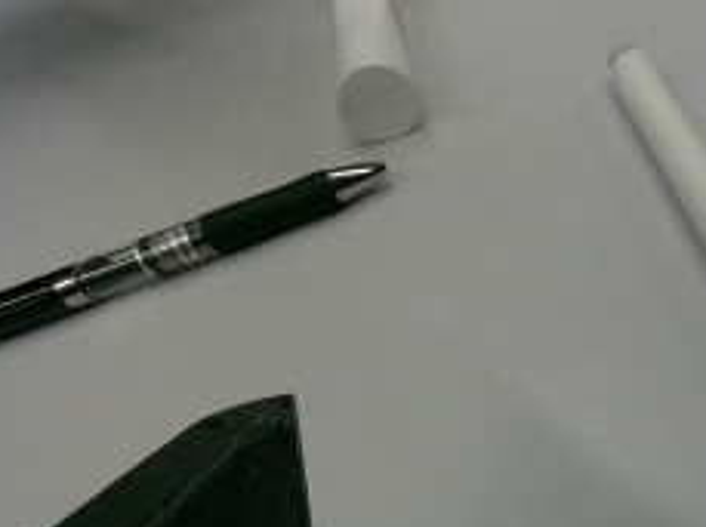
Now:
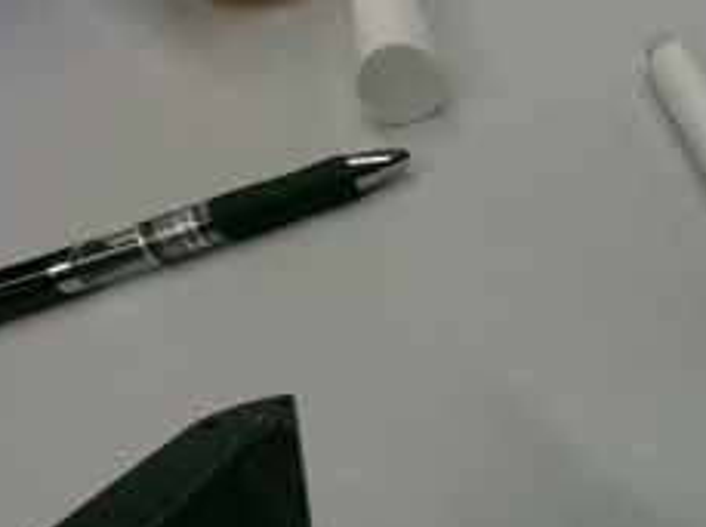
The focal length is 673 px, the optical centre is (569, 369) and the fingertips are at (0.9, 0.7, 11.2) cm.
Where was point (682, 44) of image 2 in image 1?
[641, 52]
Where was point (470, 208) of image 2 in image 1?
[443, 214]
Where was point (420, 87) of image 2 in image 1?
[398, 106]
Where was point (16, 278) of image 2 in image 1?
[27, 294]
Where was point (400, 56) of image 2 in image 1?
[378, 77]
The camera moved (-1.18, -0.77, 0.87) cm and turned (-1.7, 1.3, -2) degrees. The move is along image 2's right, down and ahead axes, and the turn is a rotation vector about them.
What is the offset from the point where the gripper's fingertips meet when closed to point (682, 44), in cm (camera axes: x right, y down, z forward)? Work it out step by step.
In image 1: (641, 52)
Lens distortion: small
Corrected for the turn = (641, 52) rotated by (1.7, -1.3, 2) degrees = (638, 31)
Parallax in x = 638 - 682 = -44 px
Pixels from centre = 638 - 569 = 69 px
Depth = (focal length * move right - pixels from centre * move ahead) / parallax = (673 * (-1.18) - 69 * 0.87) / (-44) = (-794.14 - 60.03) / (-44) = -854.17 / (-44) = 19.4 cm
Right of the camera = (x - centre x) * depth / focal length = (682 - 569) * 19.4 / 673 = 3.3 cm
Down from the camera = (y - centre y) * depth / focal length = (44 - 369) * 19.4 / 673 = -9.4 cm
From the fingertips = (right, down, depth) - fingertips = (3.3, -9.4, 19.4) - (0.9, 0.7, 11.2) = (2.4, -10.1, 8.2) cm
Between the fingers? no
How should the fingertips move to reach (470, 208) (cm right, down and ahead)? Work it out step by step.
In image 1: (443, 214)
Lens distortion: small
Corrected for the turn = (443, 214) rotated by (1.7, -1.3, 2) degrees = (432, 187)
Parallax in x = 432 - 470 = -38 px
Pixels from centre = 432 - 569 = -137 px
Depth = (focal length * move right - pixels from centre * move ahead) / parallax = (673 * (-1.18) - (-137) * 0.87) / (-38) = (-794.14 - (-119.19)) / (-38) = -674.95 / (-38) = 17.8 cm
Right of the camera = (x - centre x) * depth / focal length = (470 - 569) * 17.8 / 673 = -2.6 cm
Down from the camera = (y - centre y) * depth / focal length = (208 - 369) * 17.8 / 673 = -4.3 cm
From the fingertips = (right, down, depth) - fingertips = (-2.6, -4.3, 17.8) - (0.9, 0.7, 11.2) = (-3.5, -5.0, 6.6) cm
Between the fingers? no
